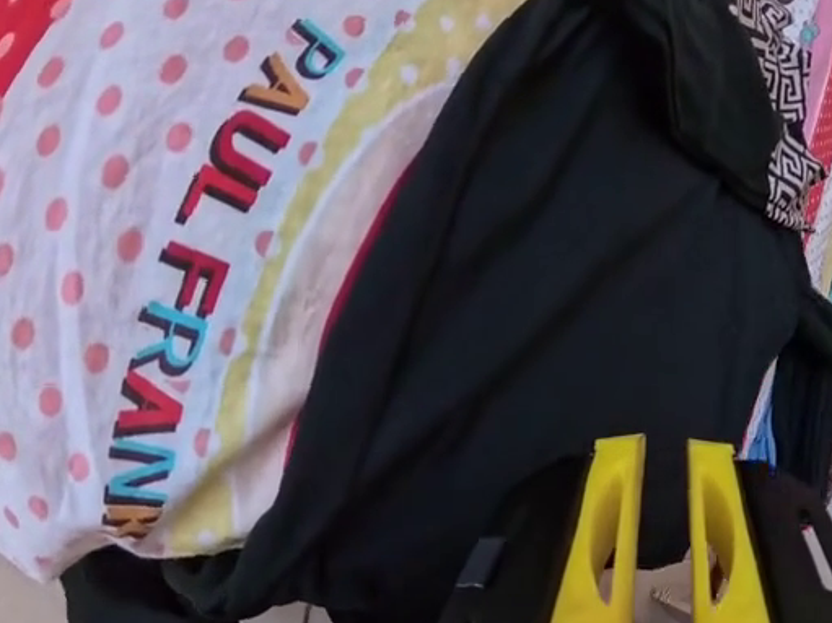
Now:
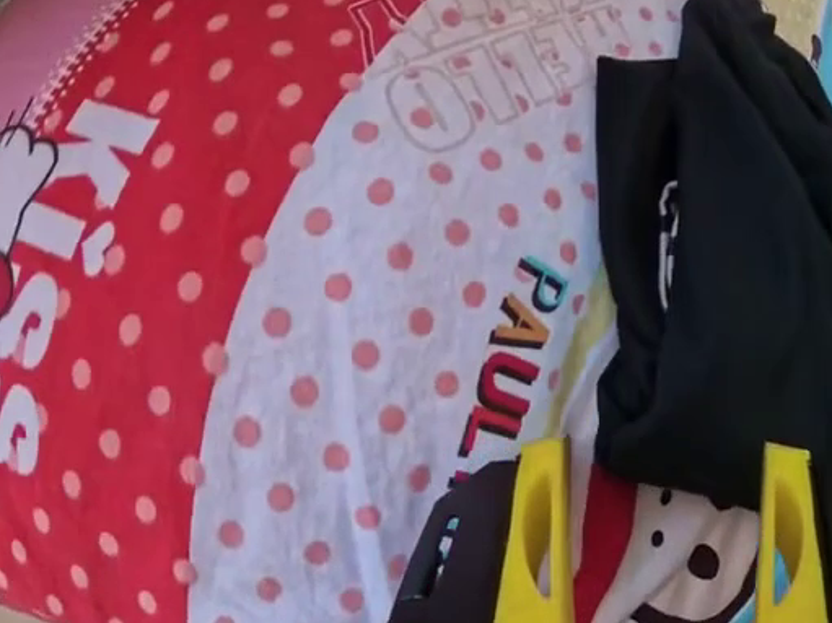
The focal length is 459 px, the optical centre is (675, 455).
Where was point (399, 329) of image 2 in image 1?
[148, 75]
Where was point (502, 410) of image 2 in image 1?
[236, 176]
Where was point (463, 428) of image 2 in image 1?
[185, 189]
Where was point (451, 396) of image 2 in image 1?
[181, 150]
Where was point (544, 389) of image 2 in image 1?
[294, 161]
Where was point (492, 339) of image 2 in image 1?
[242, 96]
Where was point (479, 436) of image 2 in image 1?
[203, 202]
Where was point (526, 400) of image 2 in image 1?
[268, 170]
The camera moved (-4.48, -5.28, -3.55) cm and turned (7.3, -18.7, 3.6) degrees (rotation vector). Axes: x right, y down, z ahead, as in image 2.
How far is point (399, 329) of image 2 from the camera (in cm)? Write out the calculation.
Same point in image 1: (148, 75)
Lens distortion: too large to triangulate
Estimated depth ≈ 14.6 cm
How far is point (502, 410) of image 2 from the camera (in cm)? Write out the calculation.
Same point in image 1: (236, 176)
Lens distortion: too large to triangulate
Estimated depth ≈ 18.4 cm
